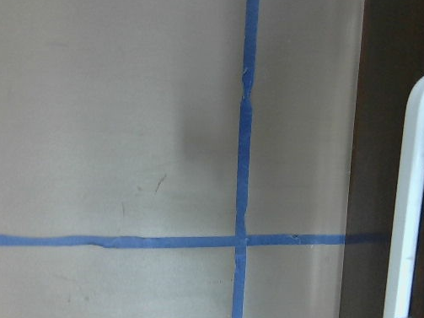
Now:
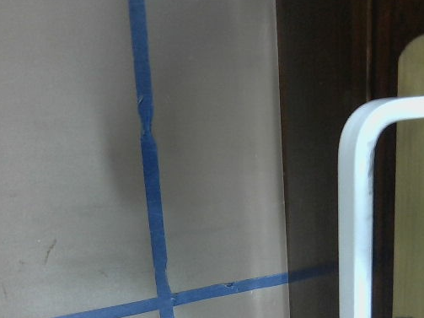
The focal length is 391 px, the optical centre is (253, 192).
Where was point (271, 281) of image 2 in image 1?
[330, 239]
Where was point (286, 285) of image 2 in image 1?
[342, 246]
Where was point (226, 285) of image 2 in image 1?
[291, 236]
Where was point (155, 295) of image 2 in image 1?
[233, 234]
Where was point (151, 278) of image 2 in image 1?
[232, 219]
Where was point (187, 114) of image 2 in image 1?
[280, 86]
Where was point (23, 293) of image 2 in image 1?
[135, 214]
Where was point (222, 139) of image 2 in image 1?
[305, 111]
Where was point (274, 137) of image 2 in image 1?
[349, 115]
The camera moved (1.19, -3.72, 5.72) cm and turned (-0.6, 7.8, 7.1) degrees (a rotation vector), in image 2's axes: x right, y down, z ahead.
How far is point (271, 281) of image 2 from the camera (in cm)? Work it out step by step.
In image 1: (330, 239)
Lens distortion: small
With the camera's turn undone = (330, 239) rotated by (0.6, -7.8, -7.1) degrees = (281, 228)
Shift in y = 228 - 281 = -53 px
Pixels from centre = 228 - 192 = 36 px
Depth = (focal length · move down - pixels from centre · move ahead) / shift = (391 · (-3.72) - 36 · 5.72) / (-53) = (-1454.52 - 205.92) / (-53) = -1660.44 / (-53) = 31.3 cm
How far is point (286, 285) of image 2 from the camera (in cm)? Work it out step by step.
In image 1: (342, 246)
Lens distortion: small
With the camera's turn undone = (342, 246) rotated by (0.6, -7.8, -7.1) degrees = (293, 233)
Shift in y = 233 - 285 = -52 px
Pixels from centre = 233 - 192 = 41 px
Depth = (focal length · move down - pixels from centre · move ahead) / shift = (391 · (-3.72) - 41 · 5.72) / (-52) = (-1454.52 - 234.52) / (-52) = -1689.04 / (-52) = 32.5 cm
